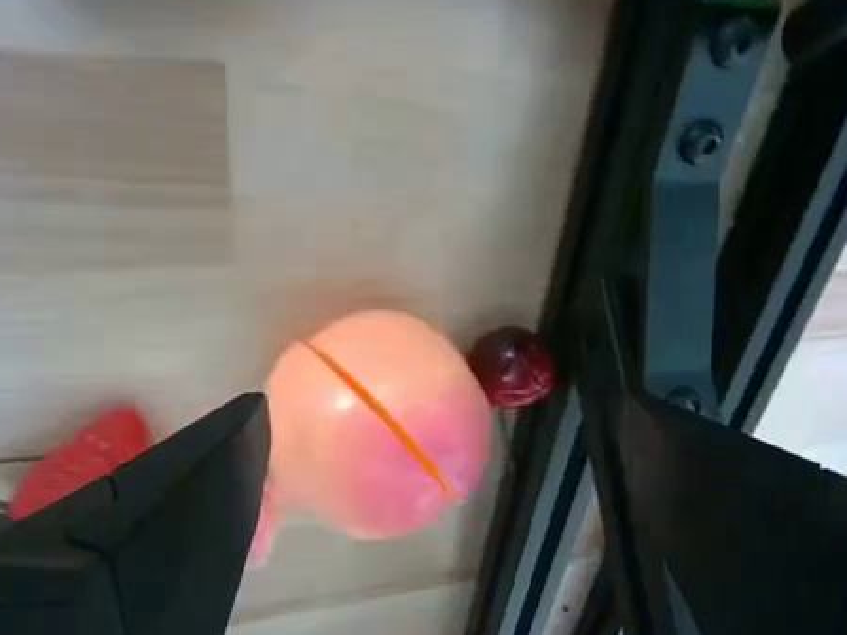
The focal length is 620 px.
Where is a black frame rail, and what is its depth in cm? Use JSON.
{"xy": [692, 222], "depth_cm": 13.0}
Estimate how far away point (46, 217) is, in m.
0.12
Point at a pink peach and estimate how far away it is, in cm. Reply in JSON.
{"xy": [378, 427], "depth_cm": 13.0}
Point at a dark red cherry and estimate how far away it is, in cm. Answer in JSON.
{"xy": [512, 362], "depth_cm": 15.8}
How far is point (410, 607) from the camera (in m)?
0.23
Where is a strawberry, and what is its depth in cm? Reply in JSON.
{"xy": [86, 463], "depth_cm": 14.4}
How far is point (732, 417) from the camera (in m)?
0.18
